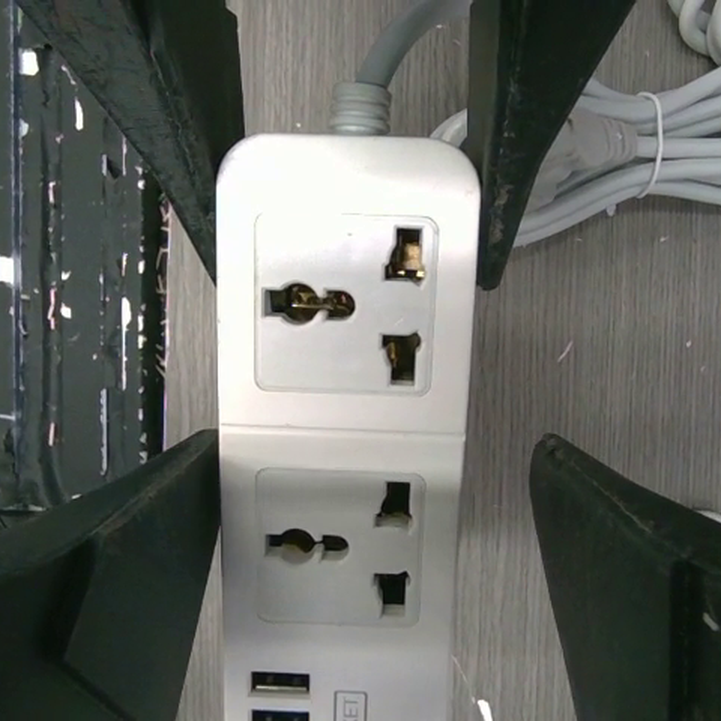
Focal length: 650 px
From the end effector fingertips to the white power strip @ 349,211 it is 6 cm.
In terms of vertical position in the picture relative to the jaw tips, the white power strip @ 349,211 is further up.
